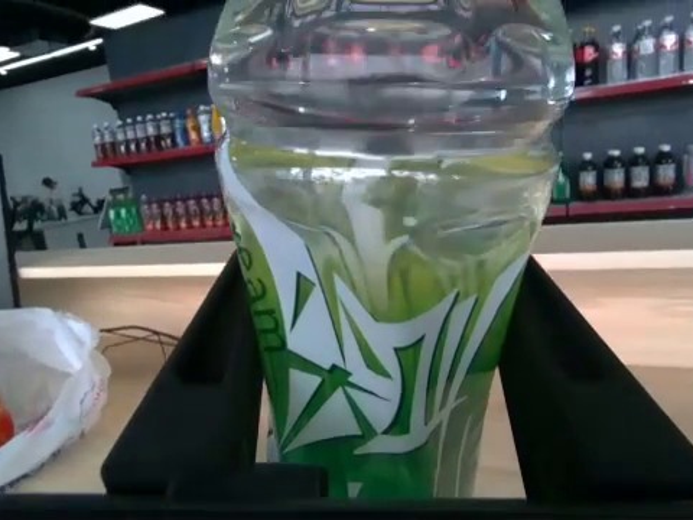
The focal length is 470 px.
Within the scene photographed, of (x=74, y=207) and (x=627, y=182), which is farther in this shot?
(x=74, y=207)

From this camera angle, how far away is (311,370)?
90 millimetres

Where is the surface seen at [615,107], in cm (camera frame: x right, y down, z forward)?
(96.2, -54.6, 169.6)

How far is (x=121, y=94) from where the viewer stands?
2.256m

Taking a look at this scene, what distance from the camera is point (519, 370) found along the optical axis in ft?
0.313

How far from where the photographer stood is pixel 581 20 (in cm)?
165.1

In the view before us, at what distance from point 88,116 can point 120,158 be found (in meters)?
1.860

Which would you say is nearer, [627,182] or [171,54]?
[627,182]

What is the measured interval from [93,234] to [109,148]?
53.45 inches

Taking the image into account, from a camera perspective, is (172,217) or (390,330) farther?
(172,217)

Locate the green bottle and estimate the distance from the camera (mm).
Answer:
(389, 332), 86 mm

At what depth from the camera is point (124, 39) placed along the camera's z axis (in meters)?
2.194

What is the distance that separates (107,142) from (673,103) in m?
2.306

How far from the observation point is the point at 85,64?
3.650m

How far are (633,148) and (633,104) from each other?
0.150 m

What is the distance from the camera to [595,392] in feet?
0.256

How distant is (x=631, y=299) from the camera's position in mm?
548

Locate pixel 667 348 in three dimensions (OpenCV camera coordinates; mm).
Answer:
(372, 103, 550)
